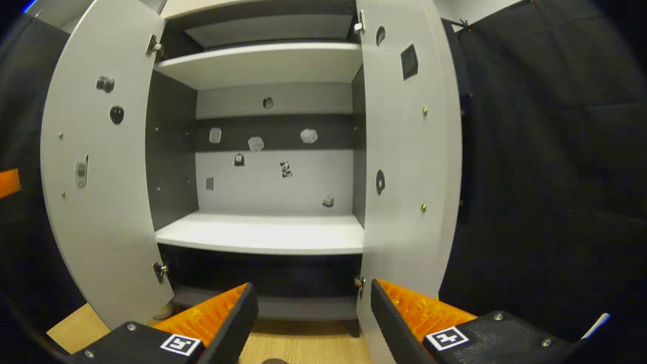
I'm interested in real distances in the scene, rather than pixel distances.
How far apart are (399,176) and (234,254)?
652 mm

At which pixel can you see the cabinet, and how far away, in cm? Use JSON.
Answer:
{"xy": [266, 234], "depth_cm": 53.2}

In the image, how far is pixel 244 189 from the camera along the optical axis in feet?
2.428

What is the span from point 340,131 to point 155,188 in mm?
571

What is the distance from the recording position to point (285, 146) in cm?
73.0

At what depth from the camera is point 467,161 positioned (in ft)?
3.109

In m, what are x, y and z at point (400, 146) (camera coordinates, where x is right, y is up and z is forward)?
(0.094, 0.048, 0.273)

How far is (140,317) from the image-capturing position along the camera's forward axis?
31.0 cm

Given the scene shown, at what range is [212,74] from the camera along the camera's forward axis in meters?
0.538

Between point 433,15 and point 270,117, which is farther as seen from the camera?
point 270,117

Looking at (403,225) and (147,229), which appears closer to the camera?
(403,225)

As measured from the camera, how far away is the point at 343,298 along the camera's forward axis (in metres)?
0.533

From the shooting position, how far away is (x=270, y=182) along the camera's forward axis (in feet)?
2.437

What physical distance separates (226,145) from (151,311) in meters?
0.607

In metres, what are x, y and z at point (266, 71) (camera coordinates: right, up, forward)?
(-0.150, 0.338, 0.558)

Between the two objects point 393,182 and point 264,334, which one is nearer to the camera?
point 393,182

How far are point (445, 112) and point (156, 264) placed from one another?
628 mm

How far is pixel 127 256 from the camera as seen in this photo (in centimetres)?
32.8
